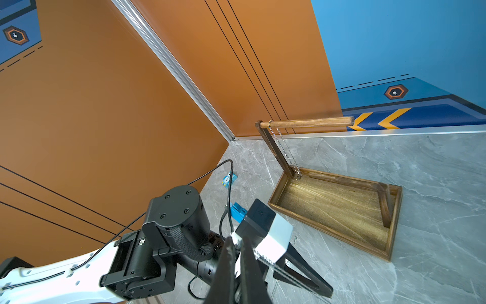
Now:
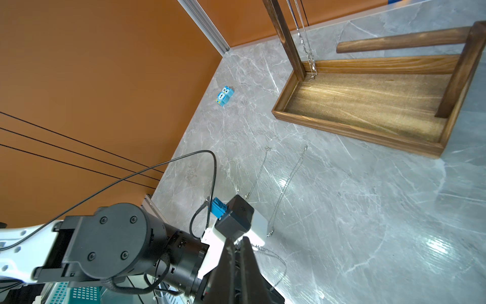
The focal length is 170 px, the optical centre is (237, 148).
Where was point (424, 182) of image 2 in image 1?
[383, 283]
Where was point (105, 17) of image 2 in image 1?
[147, 121]
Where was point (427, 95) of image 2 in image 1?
[377, 208]
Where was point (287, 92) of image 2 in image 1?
[280, 187]
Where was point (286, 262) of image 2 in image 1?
out of view
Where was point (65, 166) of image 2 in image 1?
[83, 239]
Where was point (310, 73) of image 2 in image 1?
[297, 173]
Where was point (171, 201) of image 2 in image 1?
hidden
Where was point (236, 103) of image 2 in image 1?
[239, 187]
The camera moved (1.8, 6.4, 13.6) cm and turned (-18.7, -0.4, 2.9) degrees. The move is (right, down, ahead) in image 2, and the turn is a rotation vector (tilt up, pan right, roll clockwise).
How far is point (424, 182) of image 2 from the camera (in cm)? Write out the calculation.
In image 1: (383, 283)
Lens distortion: small, but non-square pixels can throw off triangulation
Estimated depth ≈ 25.7 cm
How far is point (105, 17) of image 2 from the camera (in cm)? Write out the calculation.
In image 1: (147, 121)
Lens distortion: small, but non-square pixels can throw off triangulation
Estimated depth ≈ 54.1 cm
